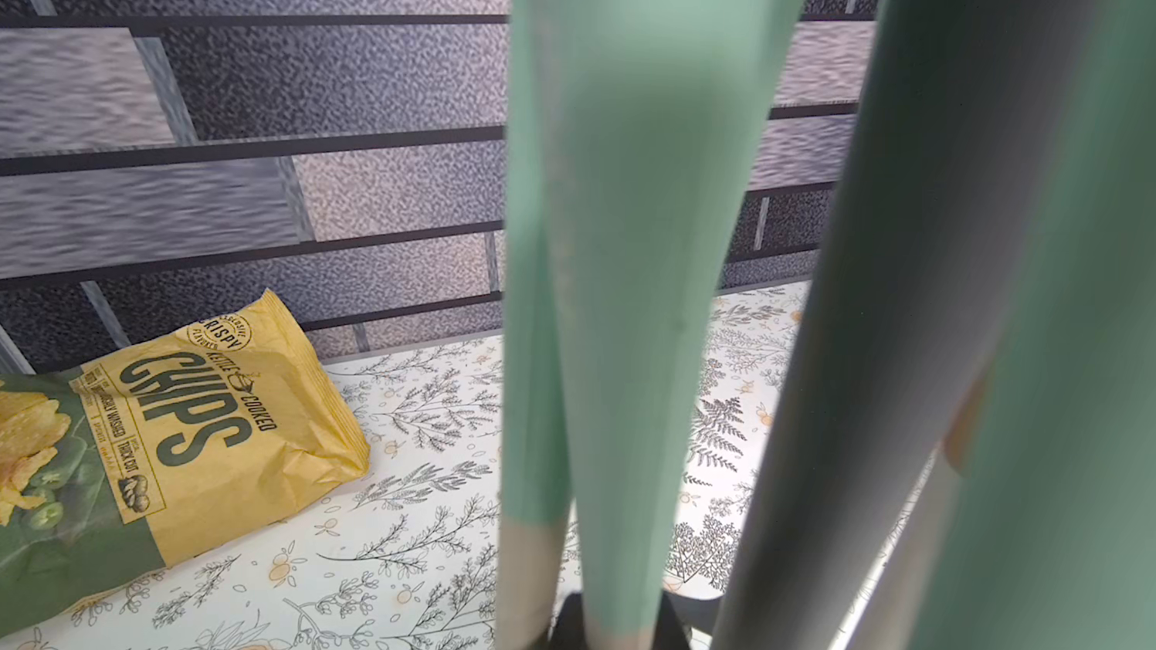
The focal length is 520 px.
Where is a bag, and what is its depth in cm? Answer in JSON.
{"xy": [68, 480], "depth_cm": 31.9}
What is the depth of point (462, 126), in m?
0.500
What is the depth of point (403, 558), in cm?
37.6
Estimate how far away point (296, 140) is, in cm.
46.0
